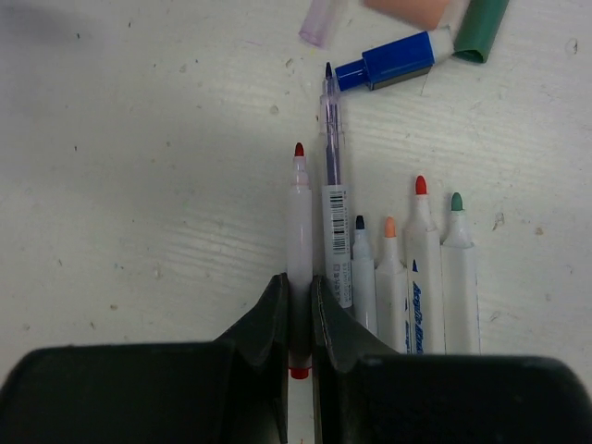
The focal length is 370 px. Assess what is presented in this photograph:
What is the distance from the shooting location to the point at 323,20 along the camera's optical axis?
13.7cm

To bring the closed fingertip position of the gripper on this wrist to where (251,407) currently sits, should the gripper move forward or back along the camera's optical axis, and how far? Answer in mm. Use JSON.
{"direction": "back", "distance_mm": 100}

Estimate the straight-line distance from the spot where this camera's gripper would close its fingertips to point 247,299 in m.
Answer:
0.028

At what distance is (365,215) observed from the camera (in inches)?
5.71

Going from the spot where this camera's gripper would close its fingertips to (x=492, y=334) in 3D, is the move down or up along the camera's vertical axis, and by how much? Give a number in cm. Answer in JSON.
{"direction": "down", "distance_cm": 2.5}

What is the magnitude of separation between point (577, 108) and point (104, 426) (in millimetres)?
163

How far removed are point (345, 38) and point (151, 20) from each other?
0.262 ft

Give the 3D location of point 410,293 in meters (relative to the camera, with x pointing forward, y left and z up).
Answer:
(0.146, -0.043, -0.026)

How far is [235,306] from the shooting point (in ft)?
0.523

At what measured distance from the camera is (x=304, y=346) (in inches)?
5.19

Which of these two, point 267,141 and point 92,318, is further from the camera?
point 92,318

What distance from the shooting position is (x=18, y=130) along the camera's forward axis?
6.41 inches

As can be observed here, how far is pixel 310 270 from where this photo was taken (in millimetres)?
142

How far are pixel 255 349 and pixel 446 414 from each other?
54 millimetres

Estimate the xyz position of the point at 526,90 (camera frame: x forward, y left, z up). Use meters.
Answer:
(0.130, -0.081, 0.050)

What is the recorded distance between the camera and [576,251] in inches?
5.33

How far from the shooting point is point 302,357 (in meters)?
0.132

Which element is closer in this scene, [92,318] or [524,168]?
[524,168]

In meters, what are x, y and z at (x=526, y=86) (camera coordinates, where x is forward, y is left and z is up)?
(0.130, -0.081, 0.051)

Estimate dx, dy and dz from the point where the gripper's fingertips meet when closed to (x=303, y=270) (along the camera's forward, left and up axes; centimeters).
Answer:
(-0.9, -0.2, 0.1)

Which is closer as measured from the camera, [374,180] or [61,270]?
[374,180]

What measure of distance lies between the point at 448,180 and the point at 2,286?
0.212m

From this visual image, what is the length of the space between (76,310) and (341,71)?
0.528ft

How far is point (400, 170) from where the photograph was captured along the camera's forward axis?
141mm
